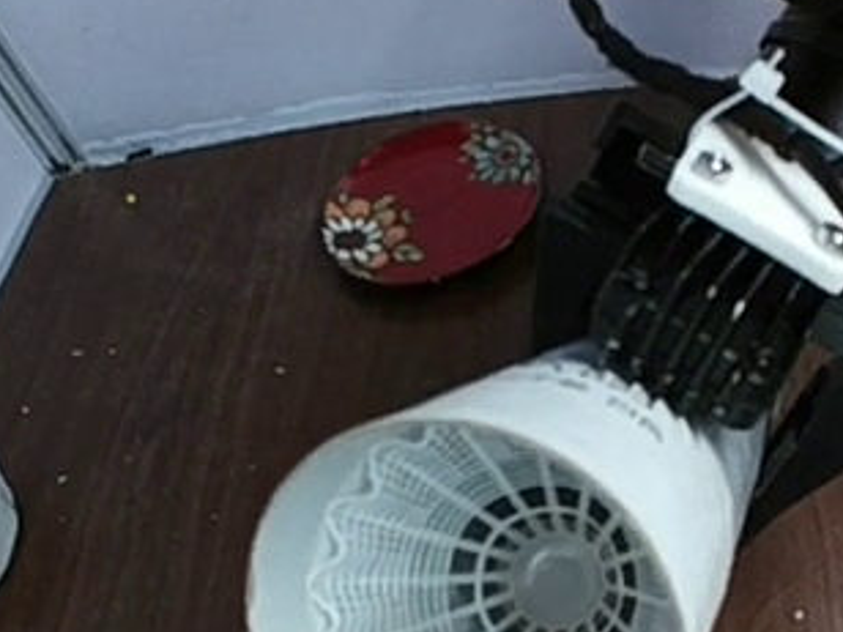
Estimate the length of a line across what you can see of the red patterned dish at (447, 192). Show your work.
Actual span ~ 15.8 cm
Edges: (323, 246), (537, 160)
Span in pixels = sqrt((537 - 323)**2 + (246 - 160)**2) = 231 px
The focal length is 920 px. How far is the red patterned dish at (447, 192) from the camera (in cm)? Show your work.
Distance = focal length * actual span / span in pixels = 920 * 15.8 / 231 = 62.9 cm
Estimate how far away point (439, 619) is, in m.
0.149
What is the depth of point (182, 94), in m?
0.776
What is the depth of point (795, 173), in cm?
16.2
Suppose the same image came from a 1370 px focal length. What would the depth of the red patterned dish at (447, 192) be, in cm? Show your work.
Distance = focal length * actual span / span in pixels = 1370 * 15.8 / 231 = 93.7 cm
